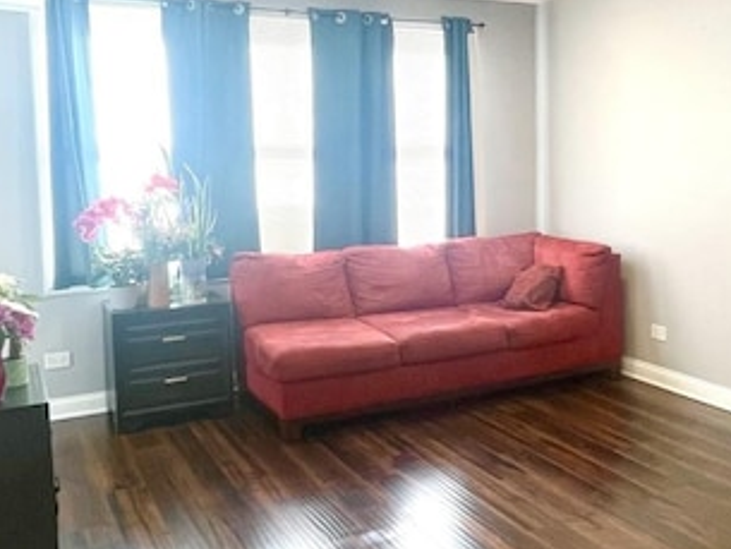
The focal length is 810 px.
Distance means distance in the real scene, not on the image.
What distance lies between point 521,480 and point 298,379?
1.24 metres

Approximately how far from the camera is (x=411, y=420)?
4475mm

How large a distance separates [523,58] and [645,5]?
114cm

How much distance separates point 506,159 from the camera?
5.77 m

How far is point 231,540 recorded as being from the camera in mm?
3229

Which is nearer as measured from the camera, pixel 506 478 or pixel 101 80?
pixel 506 478

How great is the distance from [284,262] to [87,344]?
118cm

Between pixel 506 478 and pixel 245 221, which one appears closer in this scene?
pixel 506 478

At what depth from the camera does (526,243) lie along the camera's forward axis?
5.52 metres

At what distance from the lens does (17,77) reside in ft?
14.9

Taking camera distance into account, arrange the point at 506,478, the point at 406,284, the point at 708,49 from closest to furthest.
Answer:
the point at 506,478 → the point at 708,49 → the point at 406,284

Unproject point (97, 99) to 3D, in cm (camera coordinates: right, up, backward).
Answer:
(-150, 100, -475)

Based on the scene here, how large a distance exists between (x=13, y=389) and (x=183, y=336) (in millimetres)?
1630

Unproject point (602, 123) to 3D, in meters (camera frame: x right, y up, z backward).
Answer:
(1.58, 1.01, -5.20)

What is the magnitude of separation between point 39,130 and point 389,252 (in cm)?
210

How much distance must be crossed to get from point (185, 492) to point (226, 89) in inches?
92.9

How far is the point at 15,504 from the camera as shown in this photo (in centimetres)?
281

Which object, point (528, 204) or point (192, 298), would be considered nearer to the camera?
point (192, 298)

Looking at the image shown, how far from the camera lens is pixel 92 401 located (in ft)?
15.9

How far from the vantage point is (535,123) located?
582 centimetres

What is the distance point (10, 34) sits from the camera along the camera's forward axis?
451 centimetres

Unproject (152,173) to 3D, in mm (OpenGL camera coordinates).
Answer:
(-1208, 589, -4818)

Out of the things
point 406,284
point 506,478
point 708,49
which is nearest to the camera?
point 506,478
